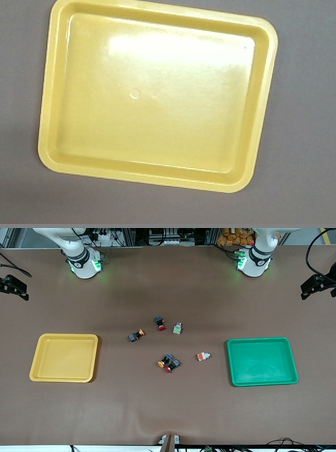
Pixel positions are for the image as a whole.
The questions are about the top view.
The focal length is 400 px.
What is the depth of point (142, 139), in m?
0.63
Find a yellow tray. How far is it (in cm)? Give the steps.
Position in the image: (158, 8)
Opposite edges: (43, 79), (265, 109)
Size in pixels = √((265 - 43)² + (109 - 79)²) = 224 px
Physical size ≈ 33.3 cm
Depth = focal length · physical size / size in pixels = 400 · 33.3 / 224 = 59.5 cm
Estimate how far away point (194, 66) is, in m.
0.61
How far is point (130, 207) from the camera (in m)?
0.65
